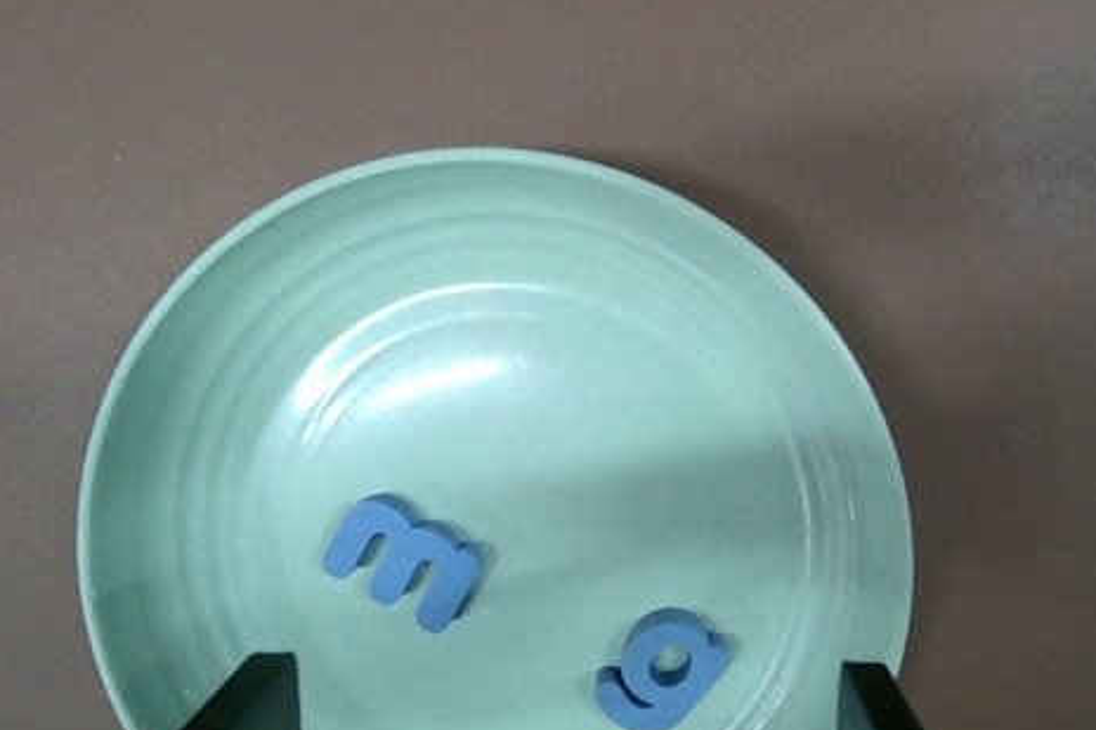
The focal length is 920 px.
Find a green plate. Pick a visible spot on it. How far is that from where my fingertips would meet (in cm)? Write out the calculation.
Where the fingertips would meet: pixel (571, 705), depth ~ 16.4 cm
Green plate: pixel (509, 339), depth ~ 23.2 cm
Forward = object depth - fingertip depth = 23.2 - 16.4 = 6.8 cm
Right of the fingertips ~ -2.0 cm
Down from the fingertips ~ -6.7 cm
Total distance = sqrt(forward**2 + right**2 + down**2) = sqrt(6.8**2 + (-2.0)**2 + (-6.7)**2) = 9.8 cm
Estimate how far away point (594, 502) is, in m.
0.236
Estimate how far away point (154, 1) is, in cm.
23.1
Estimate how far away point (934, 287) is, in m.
0.230
